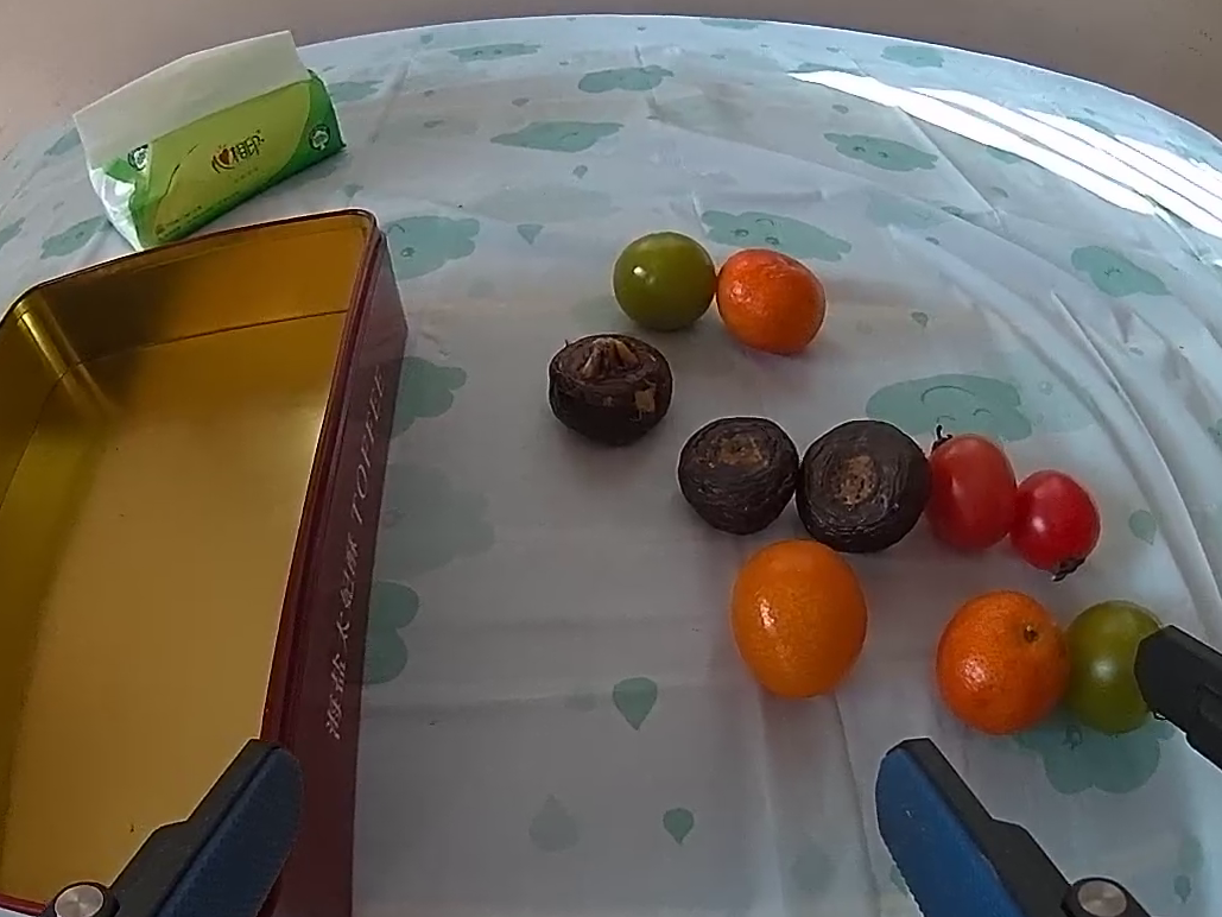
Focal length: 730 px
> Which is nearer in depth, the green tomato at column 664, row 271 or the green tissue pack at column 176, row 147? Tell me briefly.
The green tomato.
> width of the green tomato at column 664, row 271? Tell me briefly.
Something like 36 millimeters.
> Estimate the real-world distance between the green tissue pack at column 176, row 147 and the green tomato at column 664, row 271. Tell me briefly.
~269 millimeters
